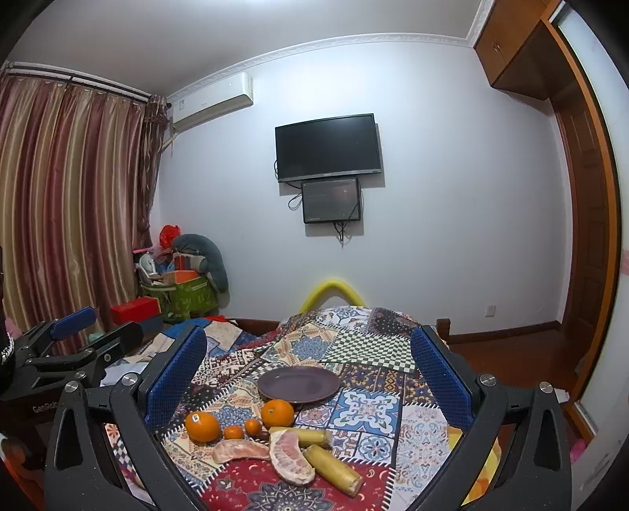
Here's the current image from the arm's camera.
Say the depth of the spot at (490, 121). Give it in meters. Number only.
1.202
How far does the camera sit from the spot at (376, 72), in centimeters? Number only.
137.7
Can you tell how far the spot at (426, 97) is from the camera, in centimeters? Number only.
132.0
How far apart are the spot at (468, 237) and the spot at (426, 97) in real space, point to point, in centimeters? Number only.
106.0
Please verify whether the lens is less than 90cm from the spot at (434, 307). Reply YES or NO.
NO
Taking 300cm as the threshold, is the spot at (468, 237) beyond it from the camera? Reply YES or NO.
NO
